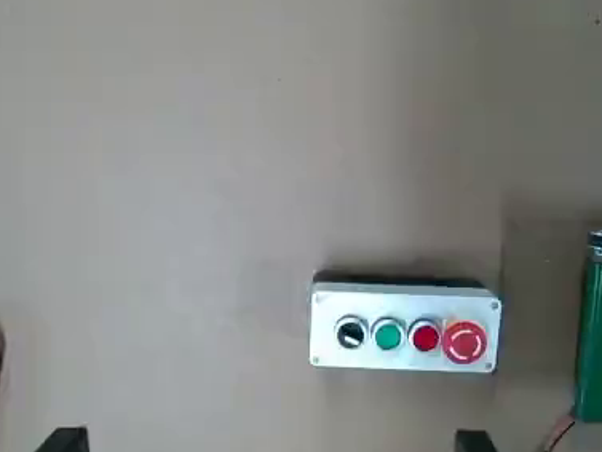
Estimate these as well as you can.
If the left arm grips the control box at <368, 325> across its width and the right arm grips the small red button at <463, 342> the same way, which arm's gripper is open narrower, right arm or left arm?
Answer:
right arm
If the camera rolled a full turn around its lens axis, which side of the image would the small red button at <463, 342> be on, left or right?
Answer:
right
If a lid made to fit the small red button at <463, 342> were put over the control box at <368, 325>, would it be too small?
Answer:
yes
